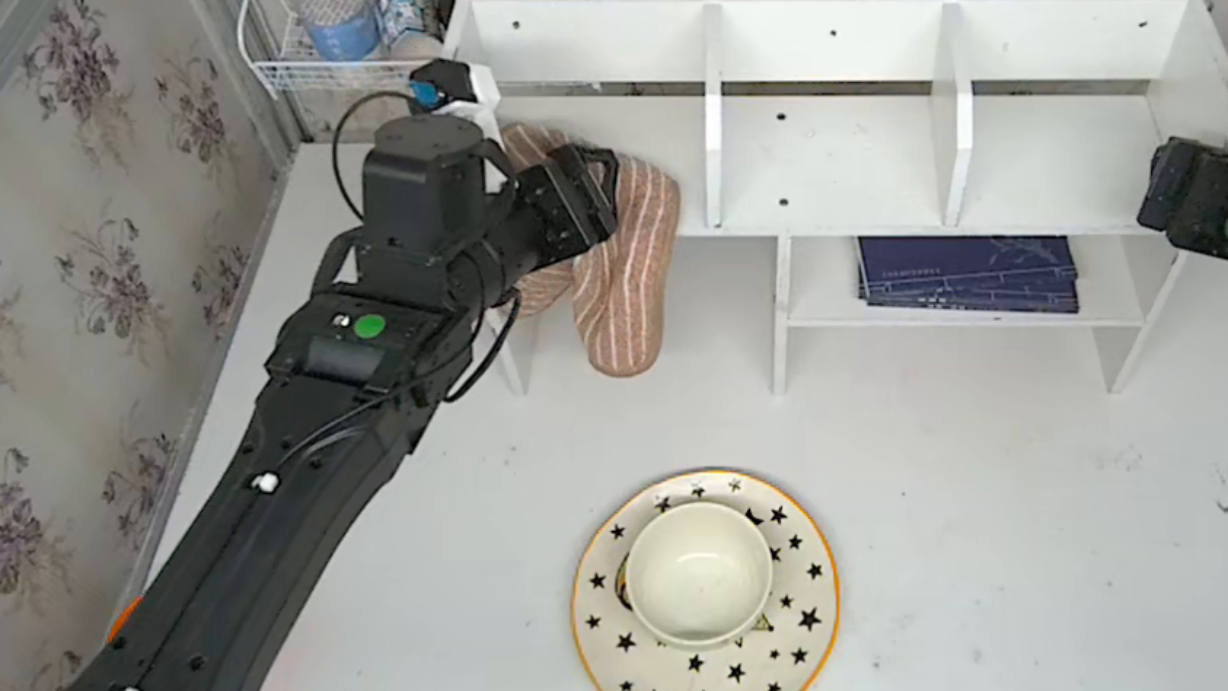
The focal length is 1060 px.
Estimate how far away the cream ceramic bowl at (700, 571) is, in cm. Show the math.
Real size ≈ 11.9 cm
Opposite edges: (627, 571), (772, 571)
Apparent size = 772 − 627 = 145 px
Depth = focal length × real size ÷ apparent size = 1060 × 11.9 ÷ 145 = 87.0 cm
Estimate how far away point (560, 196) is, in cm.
66.7
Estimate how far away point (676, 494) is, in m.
0.923
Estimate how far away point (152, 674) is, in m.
0.415
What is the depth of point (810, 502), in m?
0.936
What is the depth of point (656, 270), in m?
0.799
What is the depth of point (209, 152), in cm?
110.3
